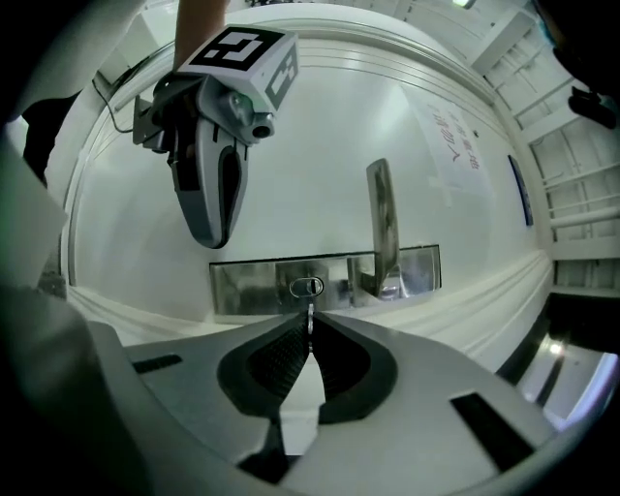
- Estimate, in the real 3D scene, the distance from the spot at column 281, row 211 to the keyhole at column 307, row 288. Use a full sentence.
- The distance separating the spot at column 281, row 211 and the keyhole at column 307, row 288 is roughly 10.1 cm.
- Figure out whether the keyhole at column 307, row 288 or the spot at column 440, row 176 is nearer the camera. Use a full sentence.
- Measured from the camera, the closer of the spot at column 440, row 176 and the keyhole at column 307, row 288 is the keyhole at column 307, row 288.
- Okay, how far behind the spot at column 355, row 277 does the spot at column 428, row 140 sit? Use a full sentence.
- The front-to-back separation from the spot at column 355, row 277 back to the spot at column 428, row 140 is 2.8 cm.
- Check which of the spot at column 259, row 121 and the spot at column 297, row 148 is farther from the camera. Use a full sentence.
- In this photo, of the spot at column 259, row 121 and the spot at column 297, row 148, the more distant one is the spot at column 297, row 148.
